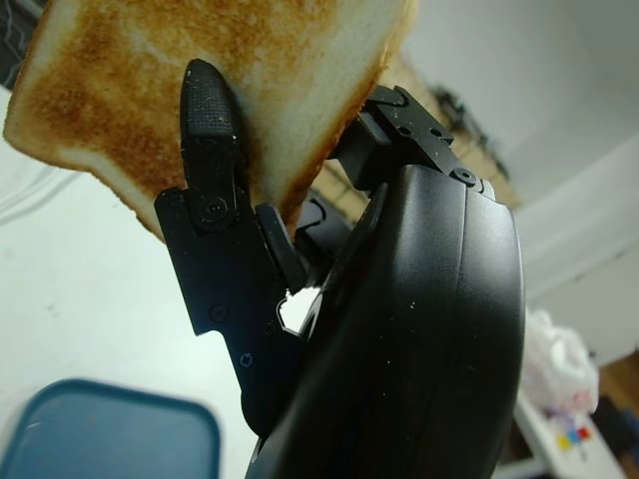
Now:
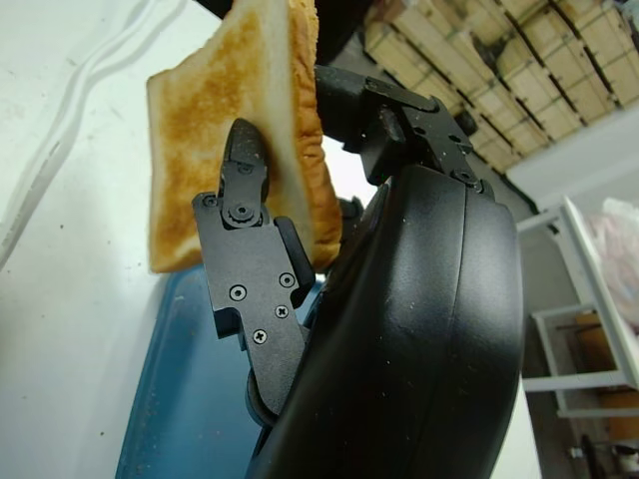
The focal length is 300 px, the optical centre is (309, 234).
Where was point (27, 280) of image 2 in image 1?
out of view
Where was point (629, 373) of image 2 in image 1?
[544, 463]
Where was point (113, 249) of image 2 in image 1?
out of view
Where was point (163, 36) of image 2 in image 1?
[71, 185]
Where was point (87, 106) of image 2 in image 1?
out of view
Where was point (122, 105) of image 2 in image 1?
[15, 246]
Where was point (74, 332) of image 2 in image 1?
out of view
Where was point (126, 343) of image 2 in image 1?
out of view
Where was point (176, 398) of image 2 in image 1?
out of view
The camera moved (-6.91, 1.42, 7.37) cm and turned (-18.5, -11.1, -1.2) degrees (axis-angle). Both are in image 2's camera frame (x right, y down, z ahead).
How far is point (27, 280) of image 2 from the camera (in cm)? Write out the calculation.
Match in image 1: out of view, so can't triangulate
Depth by eye ≈ 16.5 cm
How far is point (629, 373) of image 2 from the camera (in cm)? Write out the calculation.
Match in image 1: (544, 463)
Lens distortion: too large to triangulate
Depth by eye ≈ 94.5 cm
